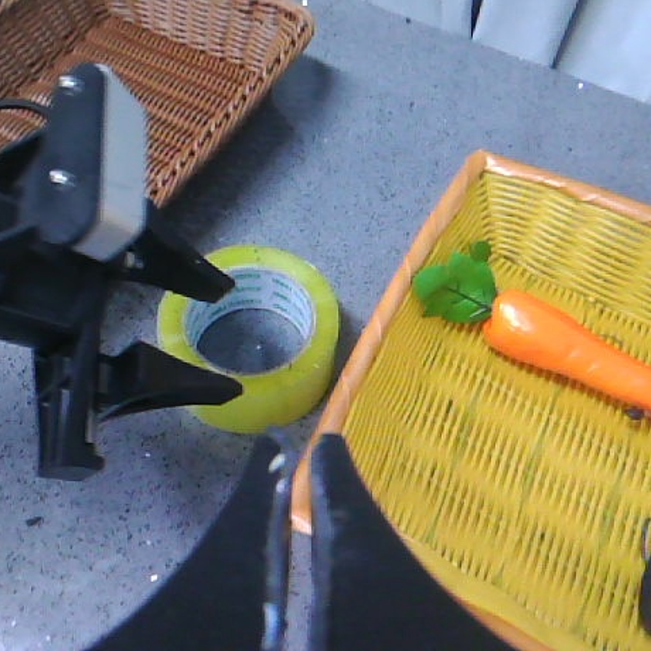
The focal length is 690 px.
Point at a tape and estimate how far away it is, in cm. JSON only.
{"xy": [275, 282], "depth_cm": 44.3}
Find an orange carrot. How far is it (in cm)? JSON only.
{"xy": [525, 329], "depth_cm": 41.7}
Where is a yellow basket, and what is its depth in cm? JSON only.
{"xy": [520, 481], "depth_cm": 40.1}
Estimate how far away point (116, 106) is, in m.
0.238
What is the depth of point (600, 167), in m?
0.550
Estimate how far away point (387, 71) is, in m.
0.614
